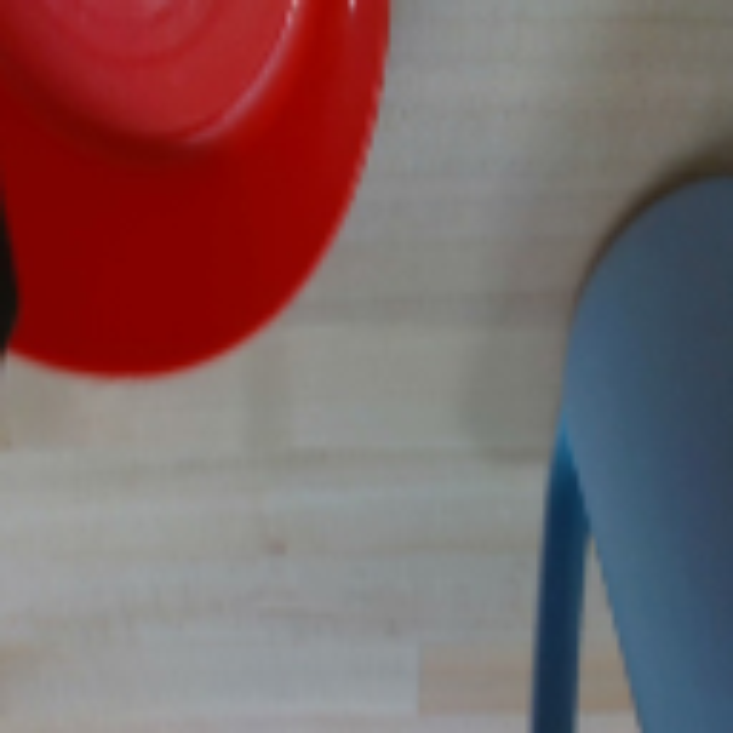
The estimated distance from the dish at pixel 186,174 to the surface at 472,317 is 81 millimeters.
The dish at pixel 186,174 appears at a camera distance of 169 millimeters.
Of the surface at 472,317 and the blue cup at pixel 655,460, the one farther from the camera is the surface at 472,317.
